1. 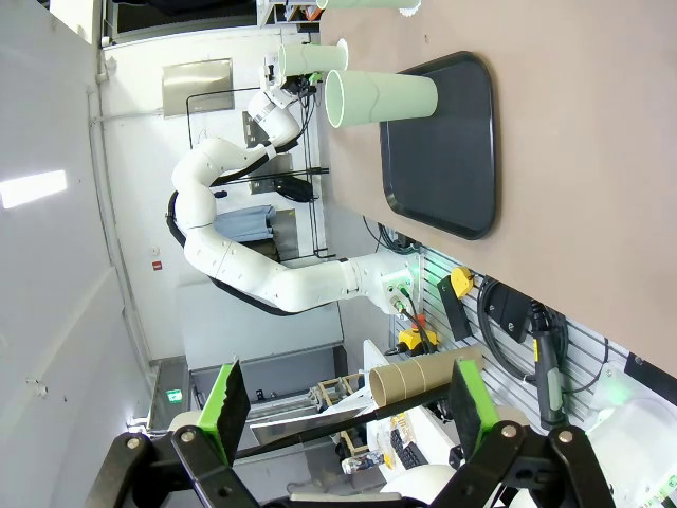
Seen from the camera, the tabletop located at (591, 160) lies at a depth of 31.0 cm.
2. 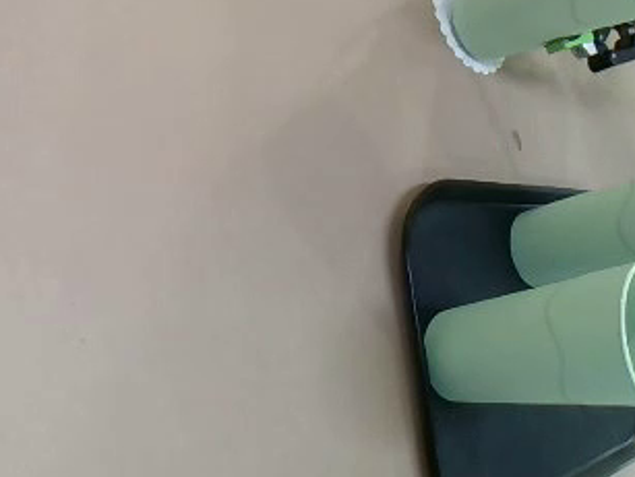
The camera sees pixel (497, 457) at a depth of 53.0 cm.
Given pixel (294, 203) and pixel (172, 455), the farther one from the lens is pixel (294, 203).
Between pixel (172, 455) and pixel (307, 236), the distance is 15.6 cm.
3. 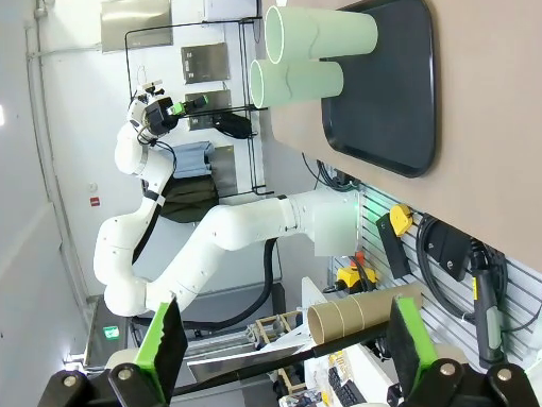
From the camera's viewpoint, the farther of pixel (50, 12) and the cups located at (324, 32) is pixel (50, 12).
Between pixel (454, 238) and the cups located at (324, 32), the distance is 42.2 cm.
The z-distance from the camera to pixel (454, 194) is 44.8 cm.
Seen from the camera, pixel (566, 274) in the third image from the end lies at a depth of 37.2 cm.
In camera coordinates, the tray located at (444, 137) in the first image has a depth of 54.9 cm.
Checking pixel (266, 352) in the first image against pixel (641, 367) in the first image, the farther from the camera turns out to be pixel (266, 352) in the first image.
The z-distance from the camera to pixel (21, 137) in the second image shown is 35.1 cm.
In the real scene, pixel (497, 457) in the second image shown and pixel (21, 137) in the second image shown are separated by 39.6 cm, point to point.
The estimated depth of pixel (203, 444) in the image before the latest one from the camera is 38.3 cm.
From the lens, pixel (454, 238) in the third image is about 64.3 cm away.
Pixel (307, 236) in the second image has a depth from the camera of 45.6 cm.
